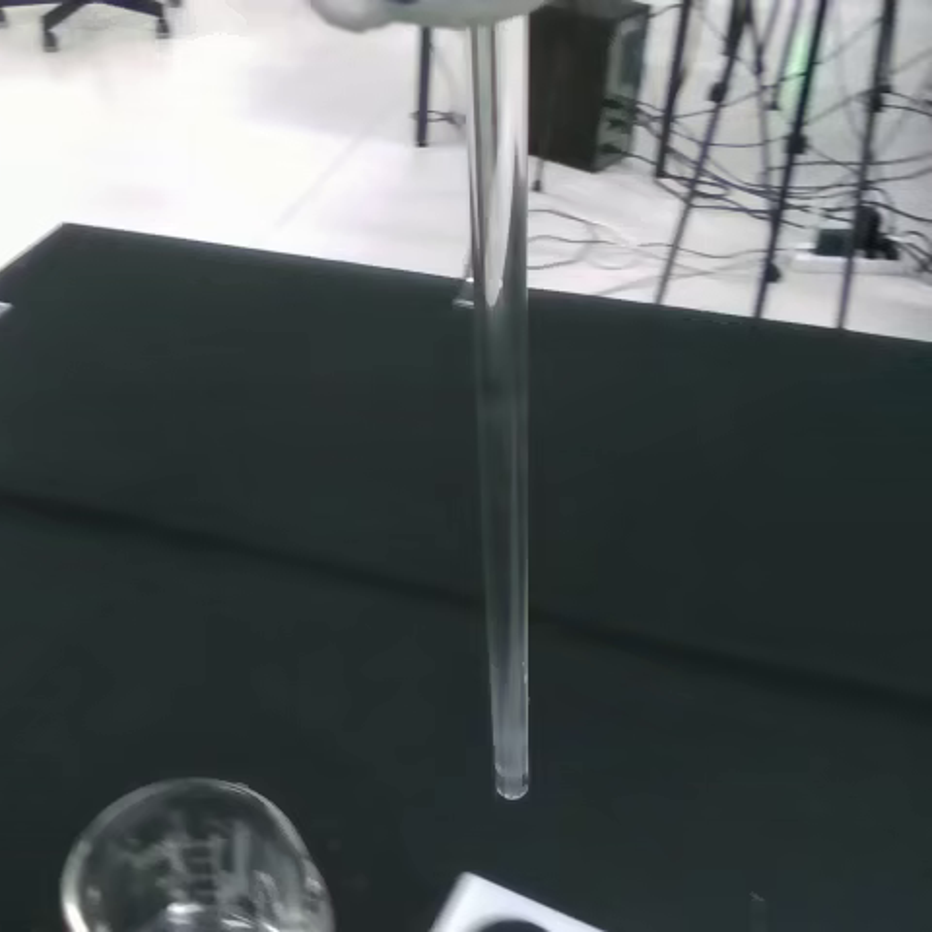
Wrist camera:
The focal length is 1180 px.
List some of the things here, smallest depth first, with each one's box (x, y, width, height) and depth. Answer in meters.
black tripod: [753, 0, 78, 318], 1.888 m
black tripod: [654, 0, 41, 179], 2.686 m
black computer tower: [528, 0, 122, 171], 2.750 m
black tripod: [530, 33, 43, 159], 2.932 m

